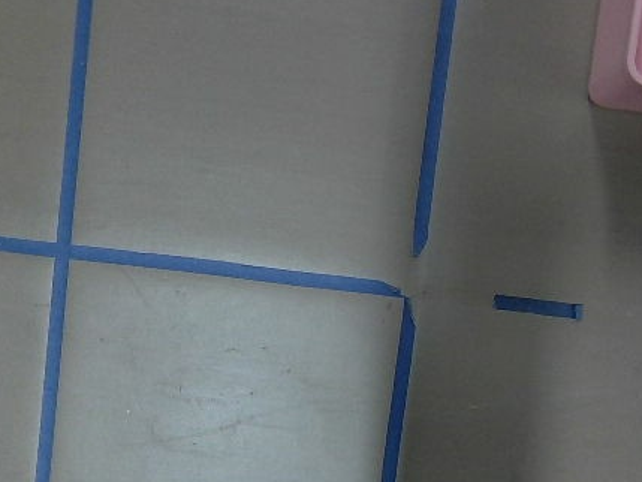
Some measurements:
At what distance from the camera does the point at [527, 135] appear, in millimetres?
It's about 462 mm away.
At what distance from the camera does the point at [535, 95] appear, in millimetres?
It's about 461 mm away.
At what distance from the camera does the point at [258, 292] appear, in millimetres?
It's about 480 mm away.
